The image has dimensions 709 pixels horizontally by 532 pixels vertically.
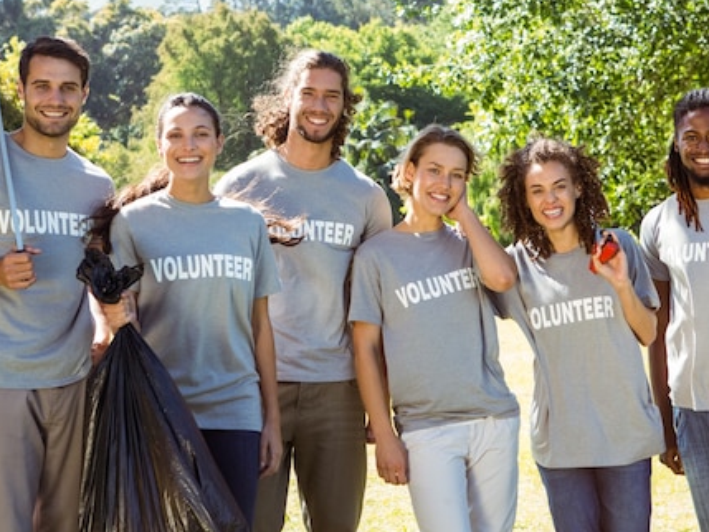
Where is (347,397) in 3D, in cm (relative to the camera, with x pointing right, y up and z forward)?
(-2, -47, 451)

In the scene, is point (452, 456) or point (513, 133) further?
point (513, 133)

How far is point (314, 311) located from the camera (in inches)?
176

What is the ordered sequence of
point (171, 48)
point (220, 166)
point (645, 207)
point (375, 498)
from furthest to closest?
point (171, 48) → point (220, 166) → point (645, 207) → point (375, 498)

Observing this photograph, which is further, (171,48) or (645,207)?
(171,48)

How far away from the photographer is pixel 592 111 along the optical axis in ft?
38.2

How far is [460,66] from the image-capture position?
13.0m

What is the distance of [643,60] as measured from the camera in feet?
37.3

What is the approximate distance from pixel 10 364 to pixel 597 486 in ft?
6.41

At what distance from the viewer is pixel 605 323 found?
13.8ft

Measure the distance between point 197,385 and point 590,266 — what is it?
134 centimetres

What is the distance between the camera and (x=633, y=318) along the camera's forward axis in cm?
417

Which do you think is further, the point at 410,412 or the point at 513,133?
the point at 513,133

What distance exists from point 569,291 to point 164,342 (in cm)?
136

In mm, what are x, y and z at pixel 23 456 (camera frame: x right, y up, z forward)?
(-1035, -598, 3922)

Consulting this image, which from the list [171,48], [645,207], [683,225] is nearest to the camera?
[683,225]

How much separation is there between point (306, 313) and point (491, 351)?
26.5 inches

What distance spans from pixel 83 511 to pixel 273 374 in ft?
2.75

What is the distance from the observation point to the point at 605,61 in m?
11.5

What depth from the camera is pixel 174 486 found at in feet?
11.4

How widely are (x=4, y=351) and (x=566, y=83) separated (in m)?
8.58

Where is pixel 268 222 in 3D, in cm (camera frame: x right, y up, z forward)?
(-30, 15, 440)

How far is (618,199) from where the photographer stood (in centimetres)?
1171
